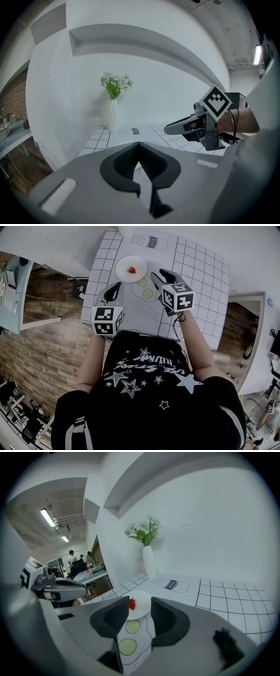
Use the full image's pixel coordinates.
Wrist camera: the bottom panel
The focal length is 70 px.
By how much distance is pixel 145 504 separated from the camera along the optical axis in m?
0.375

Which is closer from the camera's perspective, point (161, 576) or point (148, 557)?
point (148, 557)

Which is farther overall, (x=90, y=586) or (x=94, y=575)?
(x=90, y=586)

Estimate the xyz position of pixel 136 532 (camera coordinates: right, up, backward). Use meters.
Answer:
(-0.025, 0.164, -0.329)

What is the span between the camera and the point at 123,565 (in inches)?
27.39

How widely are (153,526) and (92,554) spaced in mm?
4221

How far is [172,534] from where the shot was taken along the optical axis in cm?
33.7

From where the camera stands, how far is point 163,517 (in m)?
0.334

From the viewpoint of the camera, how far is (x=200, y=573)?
28.2cm

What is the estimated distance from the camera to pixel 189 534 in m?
0.272

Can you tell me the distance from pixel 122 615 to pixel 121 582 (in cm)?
66.0

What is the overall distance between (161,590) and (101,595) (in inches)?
13.35

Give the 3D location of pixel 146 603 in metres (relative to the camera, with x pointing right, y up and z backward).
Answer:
(0.021, -0.156, -0.232)

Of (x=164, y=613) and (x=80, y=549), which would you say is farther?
(x=80, y=549)

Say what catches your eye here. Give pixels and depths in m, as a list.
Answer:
- strawberry (131,604): 0.221 m

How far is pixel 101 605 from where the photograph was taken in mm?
61

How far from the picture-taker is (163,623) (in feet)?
0.221

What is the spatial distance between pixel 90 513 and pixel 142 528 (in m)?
0.829
